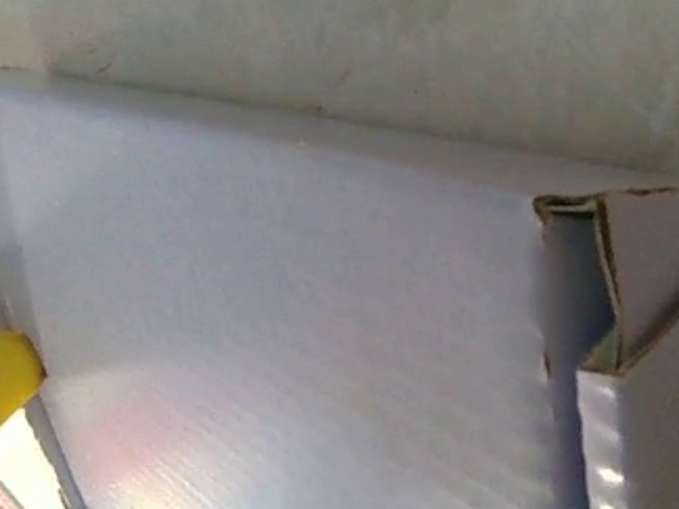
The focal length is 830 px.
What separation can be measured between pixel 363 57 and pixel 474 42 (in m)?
0.022

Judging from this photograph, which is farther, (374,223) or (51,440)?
(51,440)

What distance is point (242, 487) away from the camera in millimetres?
150

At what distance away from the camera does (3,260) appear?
0.214m

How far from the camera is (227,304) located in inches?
4.89

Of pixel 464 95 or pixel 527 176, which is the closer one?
pixel 527 176

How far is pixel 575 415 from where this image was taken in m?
0.074

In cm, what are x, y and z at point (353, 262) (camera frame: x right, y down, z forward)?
(0.2, 0.1, 9.3)

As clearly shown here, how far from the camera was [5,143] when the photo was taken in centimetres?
17.6

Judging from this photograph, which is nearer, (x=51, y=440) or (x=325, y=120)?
(x=325, y=120)

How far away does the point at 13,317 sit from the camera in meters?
0.230

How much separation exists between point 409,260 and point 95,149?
76 mm

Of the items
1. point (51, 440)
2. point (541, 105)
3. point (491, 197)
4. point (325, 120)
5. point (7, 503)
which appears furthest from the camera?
point (7, 503)

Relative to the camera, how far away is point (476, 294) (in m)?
0.078

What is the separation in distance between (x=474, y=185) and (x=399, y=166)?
0.011m

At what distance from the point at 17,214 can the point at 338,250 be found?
11.7 centimetres

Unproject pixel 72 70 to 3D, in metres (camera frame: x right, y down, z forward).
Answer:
(-0.063, -0.044, 0.209)

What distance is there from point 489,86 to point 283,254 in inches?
1.29

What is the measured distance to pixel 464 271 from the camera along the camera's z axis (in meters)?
0.078

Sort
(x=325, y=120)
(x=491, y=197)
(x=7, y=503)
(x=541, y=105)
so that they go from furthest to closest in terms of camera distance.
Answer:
(x=7, y=503) → (x=325, y=120) → (x=541, y=105) → (x=491, y=197)

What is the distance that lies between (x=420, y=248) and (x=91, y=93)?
9.7cm

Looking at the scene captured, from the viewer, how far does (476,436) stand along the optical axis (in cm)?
8.5

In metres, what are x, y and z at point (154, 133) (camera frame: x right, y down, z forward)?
(-0.026, -0.017, 0.122)
